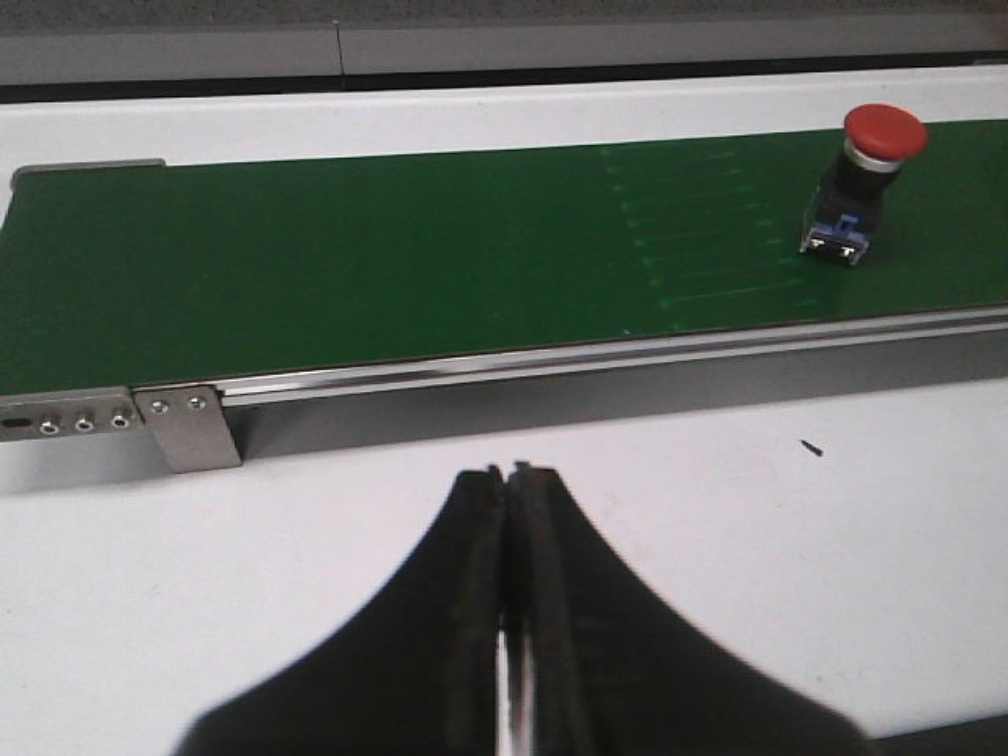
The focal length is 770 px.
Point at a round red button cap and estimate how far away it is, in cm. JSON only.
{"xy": [887, 133], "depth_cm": 37.0}
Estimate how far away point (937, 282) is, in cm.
40.2
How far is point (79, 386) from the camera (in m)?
0.332
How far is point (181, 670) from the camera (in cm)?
32.9
